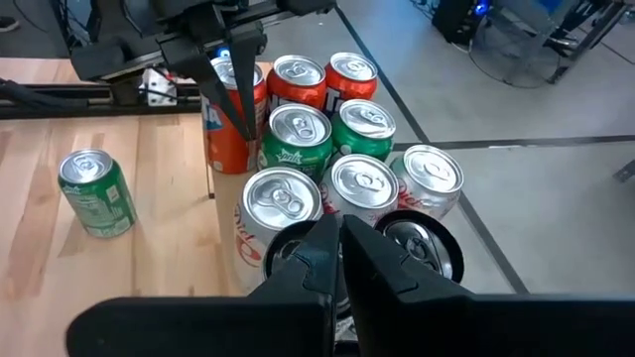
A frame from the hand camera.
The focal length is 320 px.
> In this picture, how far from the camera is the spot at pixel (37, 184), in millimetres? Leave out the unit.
478
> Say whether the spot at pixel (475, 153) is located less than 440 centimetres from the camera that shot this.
yes
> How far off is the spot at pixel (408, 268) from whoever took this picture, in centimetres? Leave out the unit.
7
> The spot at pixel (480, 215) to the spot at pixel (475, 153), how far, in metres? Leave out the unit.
0.53
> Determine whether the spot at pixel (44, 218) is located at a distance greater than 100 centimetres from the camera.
no
